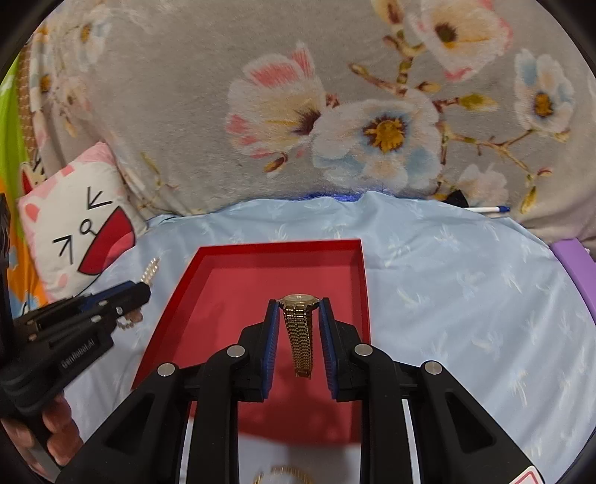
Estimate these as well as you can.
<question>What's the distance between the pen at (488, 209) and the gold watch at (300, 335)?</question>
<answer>Around 44.3 cm, point to point.</answer>
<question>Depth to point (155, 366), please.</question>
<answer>20.8 cm or so.</answer>
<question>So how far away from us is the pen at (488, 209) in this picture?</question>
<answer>Roughly 33.4 cm.</answer>
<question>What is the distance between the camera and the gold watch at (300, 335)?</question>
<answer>Approximately 12.2 cm.</answer>
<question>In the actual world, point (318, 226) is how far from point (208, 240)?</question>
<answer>That's roughly 20.7 cm.</answer>
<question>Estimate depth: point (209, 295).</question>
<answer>The depth is 32.1 cm.</answer>
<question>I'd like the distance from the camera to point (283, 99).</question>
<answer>Depth: 28.9 cm.</answer>
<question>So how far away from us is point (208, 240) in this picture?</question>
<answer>40.6 cm, roughly.</answer>
